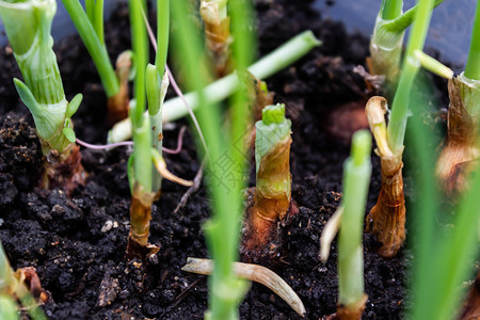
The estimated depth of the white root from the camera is 10.8in.
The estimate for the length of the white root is 1.6in.
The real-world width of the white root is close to 0.2in.
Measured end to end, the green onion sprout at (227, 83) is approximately 3.9in.
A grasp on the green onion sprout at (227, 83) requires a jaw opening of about 0.3in.
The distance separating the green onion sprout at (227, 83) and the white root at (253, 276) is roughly 3.9in.
